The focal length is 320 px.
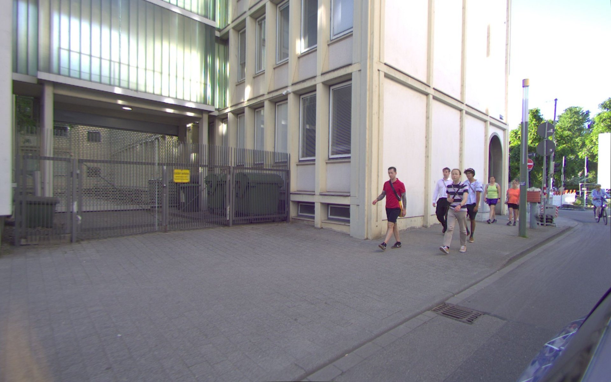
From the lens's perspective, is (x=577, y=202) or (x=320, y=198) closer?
(x=320, y=198)

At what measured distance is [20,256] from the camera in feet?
16.7

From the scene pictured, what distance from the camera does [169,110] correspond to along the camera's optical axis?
470 inches

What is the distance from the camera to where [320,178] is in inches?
355

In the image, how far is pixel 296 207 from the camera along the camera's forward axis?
1012 cm

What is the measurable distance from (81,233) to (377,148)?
7101mm

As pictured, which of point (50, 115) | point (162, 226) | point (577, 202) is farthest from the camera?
point (577, 202)

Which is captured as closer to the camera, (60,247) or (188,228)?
(60,247)

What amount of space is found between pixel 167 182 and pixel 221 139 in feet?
22.7

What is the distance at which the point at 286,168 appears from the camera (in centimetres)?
999

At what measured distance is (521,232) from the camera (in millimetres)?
9236

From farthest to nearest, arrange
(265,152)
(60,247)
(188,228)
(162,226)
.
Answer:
(265,152) → (188,228) → (162,226) → (60,247)

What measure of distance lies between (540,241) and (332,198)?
5525mm

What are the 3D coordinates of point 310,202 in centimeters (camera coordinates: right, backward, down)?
(29, -976, 46)

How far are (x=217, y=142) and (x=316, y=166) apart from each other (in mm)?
6420

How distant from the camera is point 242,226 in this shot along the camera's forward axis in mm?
8618

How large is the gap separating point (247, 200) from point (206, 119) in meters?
7.33

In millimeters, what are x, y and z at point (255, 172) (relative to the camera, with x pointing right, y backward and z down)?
(-1326, -9042, -402)

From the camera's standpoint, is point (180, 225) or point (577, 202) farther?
point (577, 202)

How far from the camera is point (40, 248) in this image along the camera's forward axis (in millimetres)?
5629

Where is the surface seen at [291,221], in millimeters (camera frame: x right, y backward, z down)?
(-299, -9910, 1028)

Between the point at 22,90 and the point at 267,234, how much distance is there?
984 cm

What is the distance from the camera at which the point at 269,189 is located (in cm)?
945
